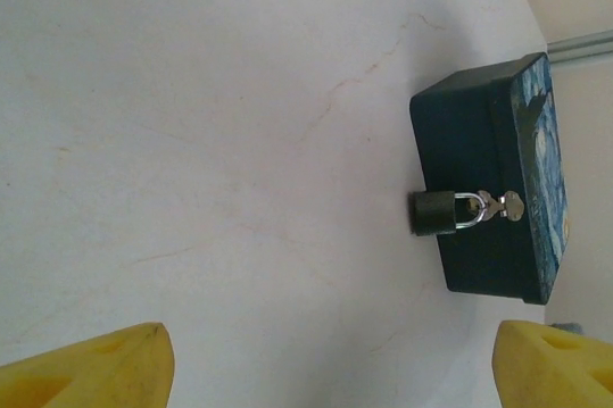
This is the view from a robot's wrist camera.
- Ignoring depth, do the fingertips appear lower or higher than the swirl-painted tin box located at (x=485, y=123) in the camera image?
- In the camera image, the fingertips appear lower than the swirl-painted tin box located at (x=485, y=123).
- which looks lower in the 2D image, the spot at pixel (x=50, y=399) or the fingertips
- The spot at pixel (x=50, y=399) is lower in the 2D image.
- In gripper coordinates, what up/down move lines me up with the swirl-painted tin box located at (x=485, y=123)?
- It's 25 millimetres down.
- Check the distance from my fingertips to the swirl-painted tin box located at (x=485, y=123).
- I estimate 244 millimetres.
